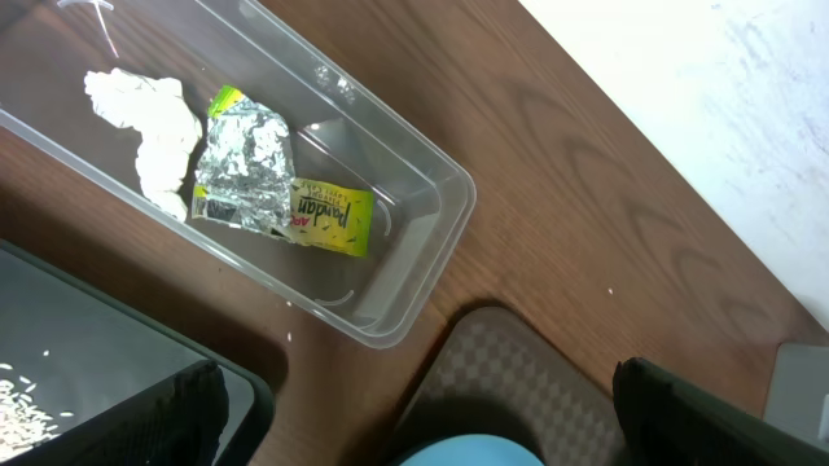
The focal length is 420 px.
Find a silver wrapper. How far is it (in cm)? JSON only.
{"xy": [246, 163], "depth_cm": 29.0}
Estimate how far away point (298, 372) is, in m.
0.314
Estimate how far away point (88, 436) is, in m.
0.061
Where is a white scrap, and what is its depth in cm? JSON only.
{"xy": [136, 101], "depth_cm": 26.7}
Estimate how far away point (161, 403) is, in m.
0.074
